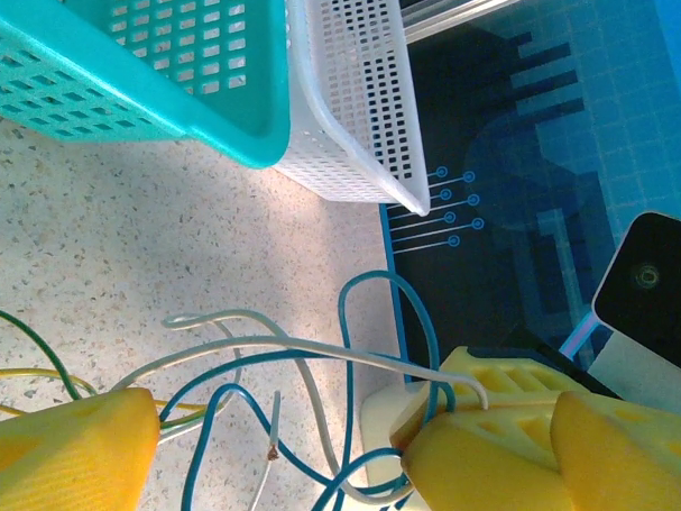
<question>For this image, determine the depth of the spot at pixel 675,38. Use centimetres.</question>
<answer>55.7 cm</answer>
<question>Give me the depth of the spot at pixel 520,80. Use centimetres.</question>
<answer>63.9 cm</answer>
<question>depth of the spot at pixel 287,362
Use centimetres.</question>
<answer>35.5 cm</answer>
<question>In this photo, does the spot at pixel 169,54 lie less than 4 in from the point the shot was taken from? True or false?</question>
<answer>false</answer>
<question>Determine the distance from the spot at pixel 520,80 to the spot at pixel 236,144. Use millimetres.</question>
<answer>606 mm</answer>
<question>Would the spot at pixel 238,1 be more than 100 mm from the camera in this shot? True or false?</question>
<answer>true</answer>
